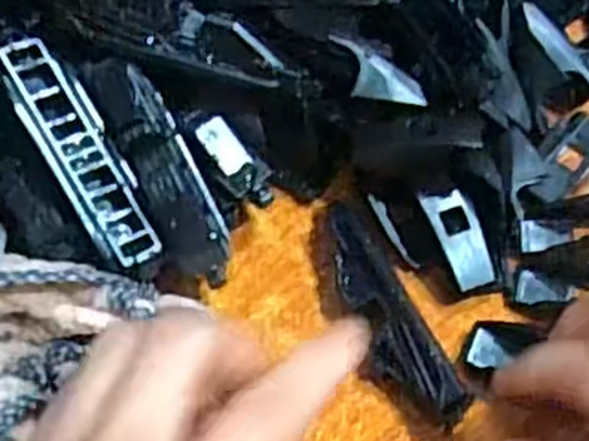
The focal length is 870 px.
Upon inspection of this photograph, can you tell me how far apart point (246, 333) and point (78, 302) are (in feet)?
0.172

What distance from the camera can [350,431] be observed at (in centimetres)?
26.9

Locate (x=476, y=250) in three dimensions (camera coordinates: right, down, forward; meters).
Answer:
(0.059, 0.010, 0.274)

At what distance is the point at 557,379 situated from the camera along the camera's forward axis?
0.207 metres

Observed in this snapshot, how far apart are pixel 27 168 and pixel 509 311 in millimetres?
156

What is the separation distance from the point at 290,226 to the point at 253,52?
62 mm

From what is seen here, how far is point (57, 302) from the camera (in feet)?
0.877

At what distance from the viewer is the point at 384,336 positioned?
10.57 inches

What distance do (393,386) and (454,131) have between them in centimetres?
8.3

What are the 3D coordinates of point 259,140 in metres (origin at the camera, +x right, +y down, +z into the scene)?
(-0.011, -0.027, 0.302)

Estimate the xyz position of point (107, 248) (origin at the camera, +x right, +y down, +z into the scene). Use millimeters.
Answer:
(-54, 9, 274)

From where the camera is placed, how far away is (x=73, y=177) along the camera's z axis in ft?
0.905

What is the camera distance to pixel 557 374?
0.207 meters

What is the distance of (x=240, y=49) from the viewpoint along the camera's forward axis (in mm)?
283

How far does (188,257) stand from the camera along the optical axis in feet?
0.909

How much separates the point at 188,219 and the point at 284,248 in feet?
0.137

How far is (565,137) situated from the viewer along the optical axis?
0.300 m
